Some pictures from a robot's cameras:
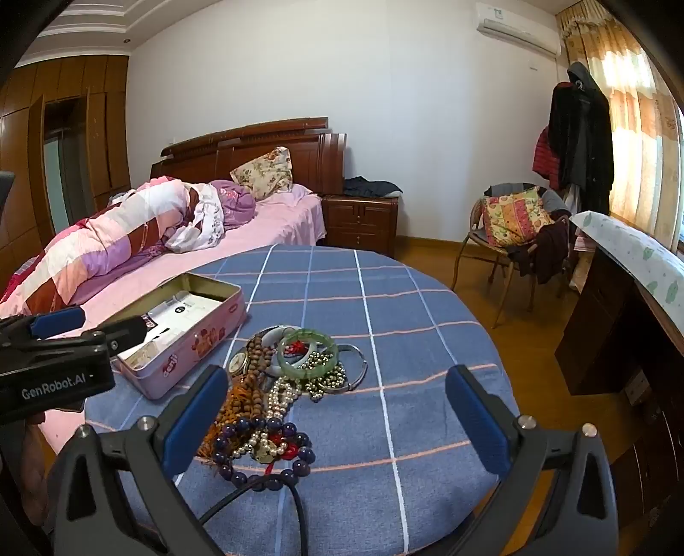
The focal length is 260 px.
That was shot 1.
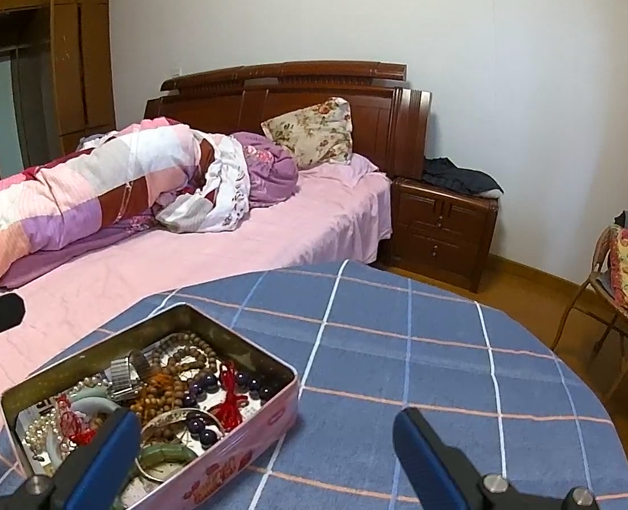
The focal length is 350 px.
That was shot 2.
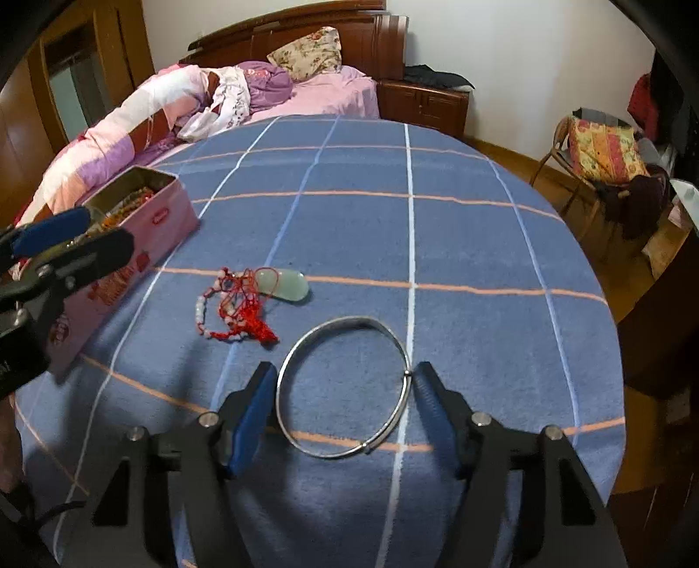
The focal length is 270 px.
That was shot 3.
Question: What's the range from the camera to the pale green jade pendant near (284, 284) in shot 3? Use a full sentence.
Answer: Seen from the camera, the pale green jade pendant near (284, 284) in shot 3 lies at a depth of 15.0 centimeters.

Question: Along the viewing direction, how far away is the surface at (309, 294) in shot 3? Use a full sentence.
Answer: From the lens, the surface at (309, 294) in shot 3 is about 15.4 centimeters away.

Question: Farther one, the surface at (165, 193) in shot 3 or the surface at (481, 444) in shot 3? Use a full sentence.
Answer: In terms of distance to the camera, between the surface at (165, 193) in shot 3 and the surface at (481, 444) in shot 3 the larger belongs to the surface at (165, 193) in shot 3.

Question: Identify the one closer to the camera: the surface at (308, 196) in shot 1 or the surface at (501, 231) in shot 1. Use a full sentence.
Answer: Of the surface at (308, 196) in shot 1 and the surface at (501, 231) in shot 1, the lower depth value goes to the surface at (501, 231) in shot 1.

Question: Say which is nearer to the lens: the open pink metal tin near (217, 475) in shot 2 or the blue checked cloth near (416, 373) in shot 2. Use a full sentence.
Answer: The nearer to the camera, of the open pink metal tin near (217, 475) in shot 2 and the blue checked cloth near (416, 373) in shot 2, is the open pink metal tin.

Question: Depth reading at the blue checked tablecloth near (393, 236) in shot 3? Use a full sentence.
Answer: From where the picture was taken, the blue checked tablecloth near (393, 236) in shot 3 is about 17.6 centimeters away.

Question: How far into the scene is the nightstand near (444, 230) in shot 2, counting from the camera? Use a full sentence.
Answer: The distance between the lens and the nightstand near (444, 230) in shot 2 is 160.3 centimeters.

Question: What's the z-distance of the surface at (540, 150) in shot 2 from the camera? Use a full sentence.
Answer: The distance between the camera and the surface at (540, 150) in shot 2 comes out to 157.6 centimeters.

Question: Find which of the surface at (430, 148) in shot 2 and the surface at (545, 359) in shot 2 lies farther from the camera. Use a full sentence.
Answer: Of the surface at (430, 148) in shot 2 and the surface at (545, 359) in shot 2, the camera is farther from the surface at (430, 148) in shot 2.

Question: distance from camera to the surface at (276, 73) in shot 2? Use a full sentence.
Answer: The camera is separated from the surface at (276, 73) in shot 2 by 190.3 centimeters.

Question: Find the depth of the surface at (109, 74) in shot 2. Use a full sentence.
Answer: Along the camera's viewing axis, the surface at (109, 74) in shot 2 is 251.9 centimeters out.

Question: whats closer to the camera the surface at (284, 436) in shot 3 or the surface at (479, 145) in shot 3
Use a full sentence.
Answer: Weighing the surface at (284, 436) in shot 3 against the surface at (479, 145) in shot 3 for camera distance, the nearer is the surface at (284, 436) in shot 3.

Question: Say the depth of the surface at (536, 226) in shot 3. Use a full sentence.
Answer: The surface at (536, 226) in shot 3 lies at roughly 17.0 centimeters from the camera.

